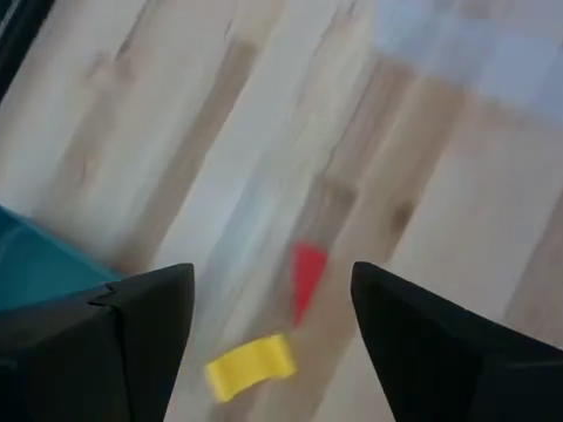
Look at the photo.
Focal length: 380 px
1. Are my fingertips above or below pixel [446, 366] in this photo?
In the photo, the fingertips are above pixel [446, 366].
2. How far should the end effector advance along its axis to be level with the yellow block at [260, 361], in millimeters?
Measured along the approach axis, the fingertips are short of the yellow block at [260, 361] by 131 millimeters.
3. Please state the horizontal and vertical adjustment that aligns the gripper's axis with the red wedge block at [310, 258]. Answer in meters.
To center the red wedge block at [310, 258] on the tool axis, the gripper moves 0.047 meters to the right and 0.081 meters down.
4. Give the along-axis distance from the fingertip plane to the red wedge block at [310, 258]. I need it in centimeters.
The remaining forward travel before the fingers are even with the red wedge block at [310, 258] is 17.8 centimeters.
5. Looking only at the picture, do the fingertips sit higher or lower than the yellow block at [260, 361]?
In the picture, the fingertips appear higher than the yellow block at [260, 361].
